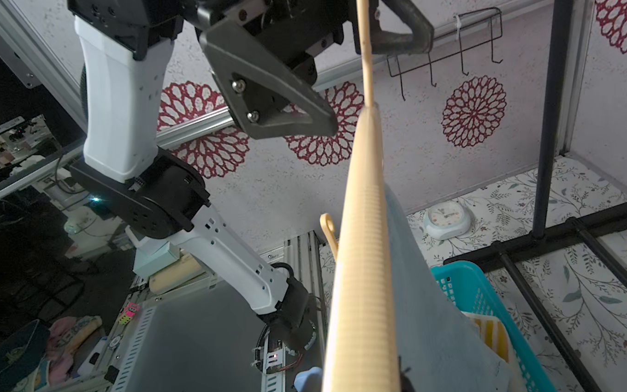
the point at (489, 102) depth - 72.9 cm
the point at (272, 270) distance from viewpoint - 53.8 cm
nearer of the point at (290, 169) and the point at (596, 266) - The point at (596, 266)
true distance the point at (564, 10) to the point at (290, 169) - 59.3 cm
